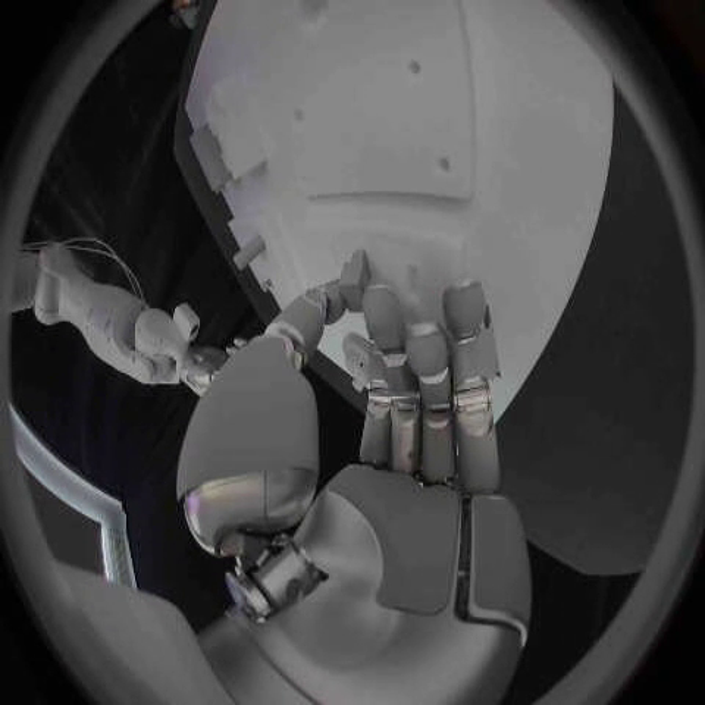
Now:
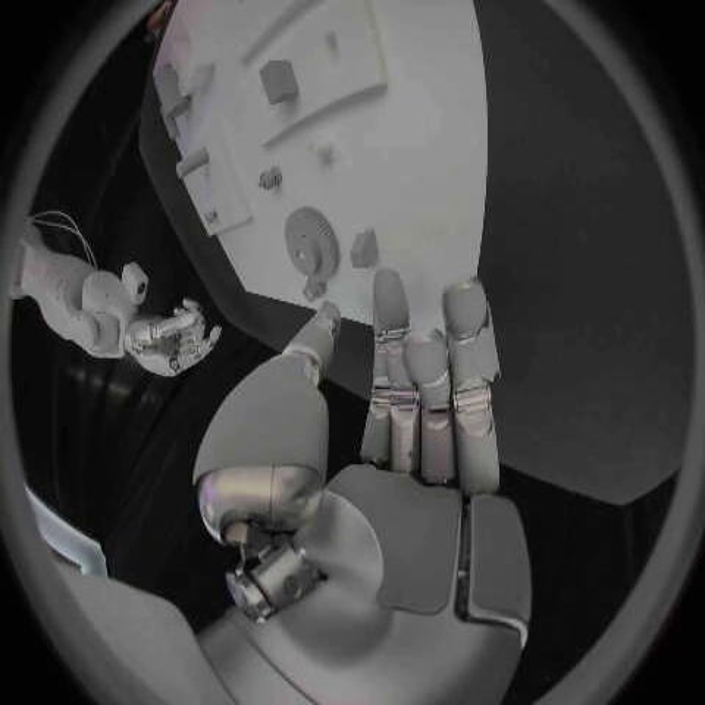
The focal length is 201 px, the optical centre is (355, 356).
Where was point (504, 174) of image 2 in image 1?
[523, 405]
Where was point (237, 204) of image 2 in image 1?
[294, 291]
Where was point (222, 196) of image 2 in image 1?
[278, 277]
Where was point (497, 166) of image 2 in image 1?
[520, 400]
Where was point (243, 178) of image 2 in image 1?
[302, 277]
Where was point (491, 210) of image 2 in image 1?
[506, 415]
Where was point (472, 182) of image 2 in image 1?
[498, 403]
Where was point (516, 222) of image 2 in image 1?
[522, 427]
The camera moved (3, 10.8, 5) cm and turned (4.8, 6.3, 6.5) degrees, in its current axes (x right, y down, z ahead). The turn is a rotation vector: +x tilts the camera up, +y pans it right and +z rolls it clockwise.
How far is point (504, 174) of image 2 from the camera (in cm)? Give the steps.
Match in image 1: (523, 405)
Lens distortion: too large to triangulate
Depth by eye ≈ 7.6 cm
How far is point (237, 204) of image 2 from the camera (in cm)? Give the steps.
Match in image 1: (294, 291)
Lens distortion: too large to triangulate
Depth by eye ≈ 18.8 cm
